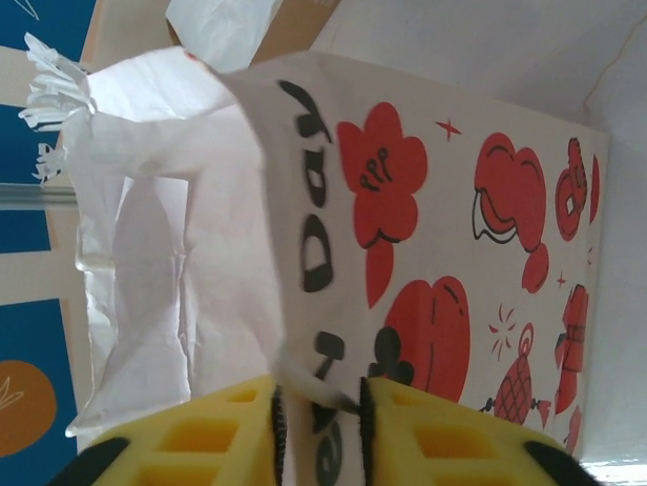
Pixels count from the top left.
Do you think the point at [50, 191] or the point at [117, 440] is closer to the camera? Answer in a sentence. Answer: The nearer to the camera, of the point at [50, 191] and the point at [117, 440], is the point at [117, 440].
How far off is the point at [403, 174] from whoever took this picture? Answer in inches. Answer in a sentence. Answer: From where the picture was taken, the point at [403, 174] is about 4.8 in away.
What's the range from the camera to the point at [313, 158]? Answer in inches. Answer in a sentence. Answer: The range from the camera to the point at [313, 158] is 3.8 in.
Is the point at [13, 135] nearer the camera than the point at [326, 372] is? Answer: No.
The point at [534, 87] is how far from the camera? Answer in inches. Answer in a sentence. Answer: The camera is separated from the point at [534, 87] by 10.9 in.
